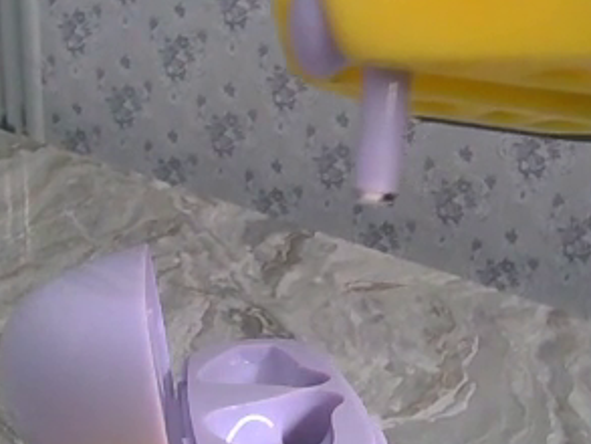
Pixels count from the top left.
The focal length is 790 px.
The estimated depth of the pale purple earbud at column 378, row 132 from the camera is 9.8 cm.
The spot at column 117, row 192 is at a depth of 72.3 cm.
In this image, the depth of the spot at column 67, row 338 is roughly 7.3 cm.
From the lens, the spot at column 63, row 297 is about 7.7 cm away.
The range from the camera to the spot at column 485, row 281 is 74.8 cm.
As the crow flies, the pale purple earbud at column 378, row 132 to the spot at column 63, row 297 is 4.3 cm.
